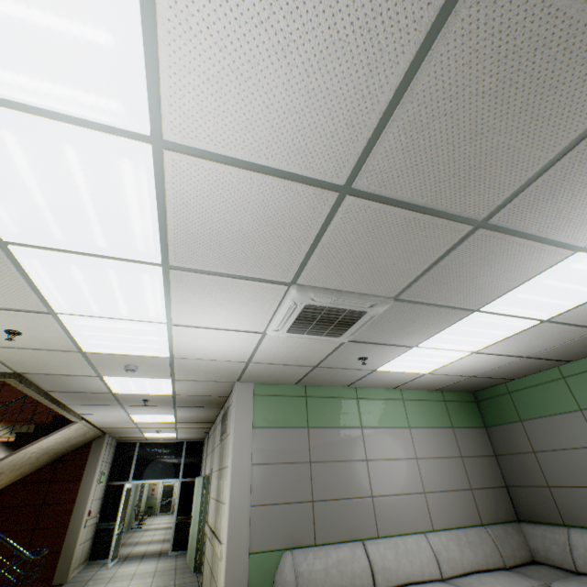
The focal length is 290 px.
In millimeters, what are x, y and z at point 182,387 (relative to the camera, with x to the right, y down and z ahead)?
(-1897, 1600, 4996)

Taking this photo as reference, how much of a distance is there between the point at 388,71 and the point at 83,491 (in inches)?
437

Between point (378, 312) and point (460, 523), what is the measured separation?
451 cm

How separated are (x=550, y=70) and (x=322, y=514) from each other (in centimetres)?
519

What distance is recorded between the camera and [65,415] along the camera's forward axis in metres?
6.04

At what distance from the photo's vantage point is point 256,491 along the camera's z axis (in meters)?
4.18

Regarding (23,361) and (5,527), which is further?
(5,527)

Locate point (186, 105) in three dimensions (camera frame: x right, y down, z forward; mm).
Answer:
(-461, -813, 1267)

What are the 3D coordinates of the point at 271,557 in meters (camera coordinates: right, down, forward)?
(-0.28, 3.46, 3.85)

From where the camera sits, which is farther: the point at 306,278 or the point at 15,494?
the point at 15,494

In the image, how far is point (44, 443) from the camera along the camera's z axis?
21.7ft

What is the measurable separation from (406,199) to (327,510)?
4554mm

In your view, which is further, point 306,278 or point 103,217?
point 306,278

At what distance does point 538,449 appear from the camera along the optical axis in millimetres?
5000

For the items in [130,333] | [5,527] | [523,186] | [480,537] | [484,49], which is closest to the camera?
[484,49]

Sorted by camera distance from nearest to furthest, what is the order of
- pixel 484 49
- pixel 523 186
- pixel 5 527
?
pixel 484 49 < pixel 523 186 < pixel 5 527

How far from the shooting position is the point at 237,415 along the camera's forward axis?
15.1ft

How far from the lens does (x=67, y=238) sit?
1907mm

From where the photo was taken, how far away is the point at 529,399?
5.24 metres

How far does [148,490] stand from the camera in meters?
22.3

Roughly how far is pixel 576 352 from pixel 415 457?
2966mm

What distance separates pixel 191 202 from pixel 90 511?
1054 cm

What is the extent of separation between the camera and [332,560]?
3.86 metres
